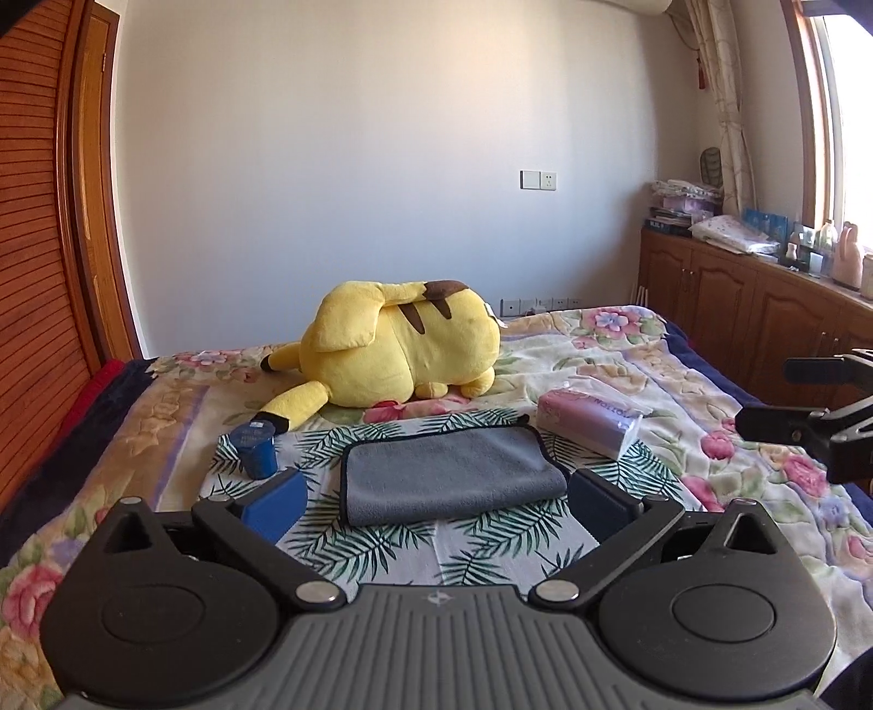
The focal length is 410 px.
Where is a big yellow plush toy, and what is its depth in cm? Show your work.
Location: (374, 343)
Edges: (359, 281), (382, 401)
Size in the image = sqrt((382 - 359)**2 + (401 - 281)**2) = 122 px
Physical size ~ 22.5 cm
Distance from the camera = focal length * physical size / size in the image = 410 * 22.5 / 122 = 75.6 cm
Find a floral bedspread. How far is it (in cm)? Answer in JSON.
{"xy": [159, 457], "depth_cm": 55.5}
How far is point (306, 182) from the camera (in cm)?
148.2
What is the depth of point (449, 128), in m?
1.478
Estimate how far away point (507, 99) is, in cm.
144.9
